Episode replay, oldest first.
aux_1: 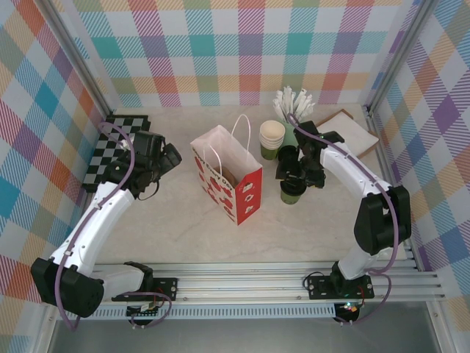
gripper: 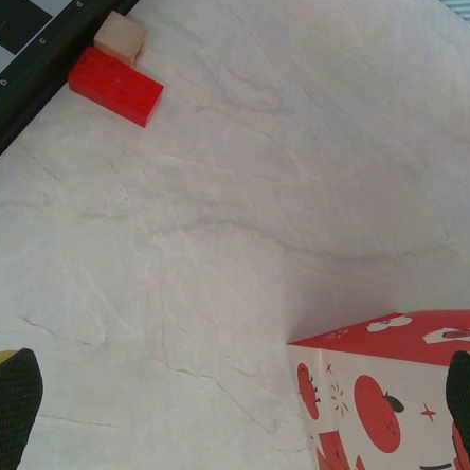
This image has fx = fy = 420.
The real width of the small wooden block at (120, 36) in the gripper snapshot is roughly 32 mm.
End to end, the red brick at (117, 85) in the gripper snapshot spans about 65 mm.
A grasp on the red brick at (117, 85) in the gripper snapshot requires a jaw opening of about 37 mm.
